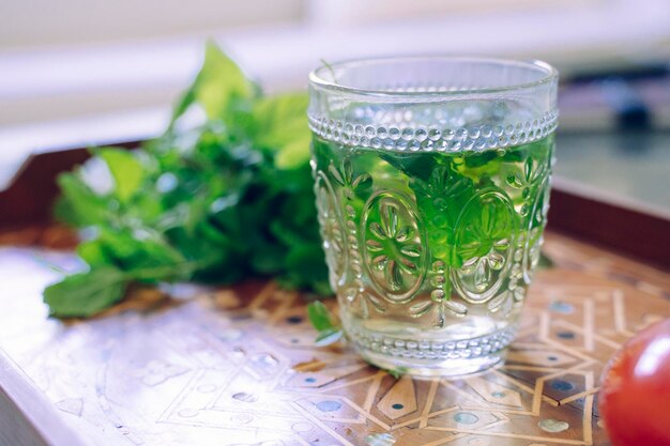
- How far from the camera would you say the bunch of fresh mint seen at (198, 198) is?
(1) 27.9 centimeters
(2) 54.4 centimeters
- (2)
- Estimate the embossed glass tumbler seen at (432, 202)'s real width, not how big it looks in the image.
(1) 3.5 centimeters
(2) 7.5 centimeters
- (2)
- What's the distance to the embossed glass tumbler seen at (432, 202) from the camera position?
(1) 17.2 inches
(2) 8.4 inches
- (1)
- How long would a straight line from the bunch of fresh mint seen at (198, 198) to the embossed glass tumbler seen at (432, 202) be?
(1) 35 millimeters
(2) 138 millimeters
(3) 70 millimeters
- (2)
